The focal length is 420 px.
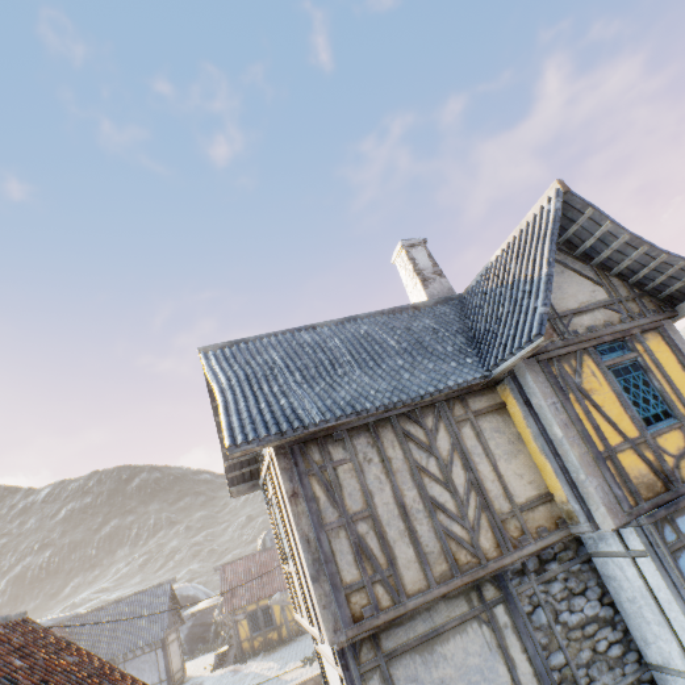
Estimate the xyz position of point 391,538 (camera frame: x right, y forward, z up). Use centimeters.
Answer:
(77, 671, -315)

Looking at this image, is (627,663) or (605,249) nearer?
(627,663)

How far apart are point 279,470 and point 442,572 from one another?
3.05 m

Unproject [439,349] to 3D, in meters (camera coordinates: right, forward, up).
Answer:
(2.15, 9.39, -0.17)

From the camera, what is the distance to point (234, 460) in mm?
10380

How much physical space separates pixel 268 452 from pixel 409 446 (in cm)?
249

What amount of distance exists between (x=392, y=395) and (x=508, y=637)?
4388 millimetres

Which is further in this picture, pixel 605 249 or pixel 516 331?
pixel 605 249

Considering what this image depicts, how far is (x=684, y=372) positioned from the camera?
28.0 feet

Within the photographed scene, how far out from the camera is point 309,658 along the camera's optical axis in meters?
21.3

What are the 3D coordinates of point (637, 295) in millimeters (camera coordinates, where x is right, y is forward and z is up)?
(6301, 9178, 987)

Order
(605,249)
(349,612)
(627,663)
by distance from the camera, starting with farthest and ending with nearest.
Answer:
1. (605,249)
2. (627,663)
3. (349,612)

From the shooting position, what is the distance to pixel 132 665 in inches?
1023

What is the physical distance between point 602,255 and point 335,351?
6046 millimetres

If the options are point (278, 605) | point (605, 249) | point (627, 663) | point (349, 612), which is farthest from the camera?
point (278, 605)

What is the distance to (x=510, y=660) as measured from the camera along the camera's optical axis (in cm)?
677

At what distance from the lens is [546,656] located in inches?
273

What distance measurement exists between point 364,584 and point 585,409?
4.84 meters

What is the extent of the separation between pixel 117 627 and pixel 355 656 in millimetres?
29139

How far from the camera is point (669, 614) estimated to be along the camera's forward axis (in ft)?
21.9

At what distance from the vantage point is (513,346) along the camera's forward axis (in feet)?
24.1

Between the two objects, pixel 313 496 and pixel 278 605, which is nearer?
pixel 313 496

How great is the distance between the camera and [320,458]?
7.05 metres
